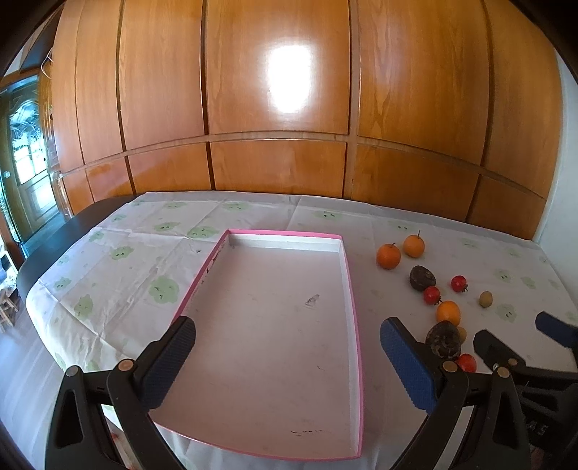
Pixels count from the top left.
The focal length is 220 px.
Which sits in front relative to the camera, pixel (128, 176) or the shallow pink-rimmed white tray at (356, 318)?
The shallow pink-rimmed white tray at (356, 318).
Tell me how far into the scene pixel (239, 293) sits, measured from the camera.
27.8 centimeters.
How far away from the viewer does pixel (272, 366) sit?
19.8 centimeters.
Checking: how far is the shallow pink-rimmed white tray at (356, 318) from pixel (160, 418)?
22.2 centimeters.
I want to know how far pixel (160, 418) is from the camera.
13.9 centimeters.
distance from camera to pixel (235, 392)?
17.4 centimeters.
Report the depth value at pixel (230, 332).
23.1 centimeters.
